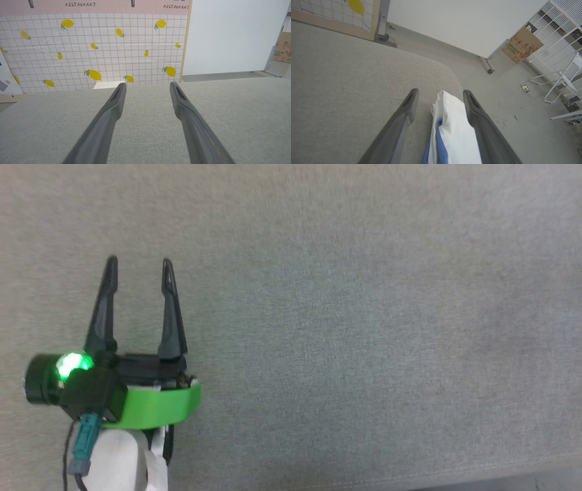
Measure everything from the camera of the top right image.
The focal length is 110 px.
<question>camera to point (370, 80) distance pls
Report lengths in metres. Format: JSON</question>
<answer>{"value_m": 0.210}</answer>
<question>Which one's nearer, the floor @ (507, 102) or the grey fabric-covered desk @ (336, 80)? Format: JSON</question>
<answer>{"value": "grey fabric-covered desk"}</answer>
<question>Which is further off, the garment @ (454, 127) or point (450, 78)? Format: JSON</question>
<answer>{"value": "point (450, 78)"}</answer>
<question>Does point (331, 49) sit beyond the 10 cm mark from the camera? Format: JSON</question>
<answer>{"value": true}</answer>
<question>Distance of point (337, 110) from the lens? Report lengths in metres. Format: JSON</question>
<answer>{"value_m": 0.157}</answer>
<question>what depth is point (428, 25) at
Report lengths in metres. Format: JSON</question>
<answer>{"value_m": 0.885}</answer>
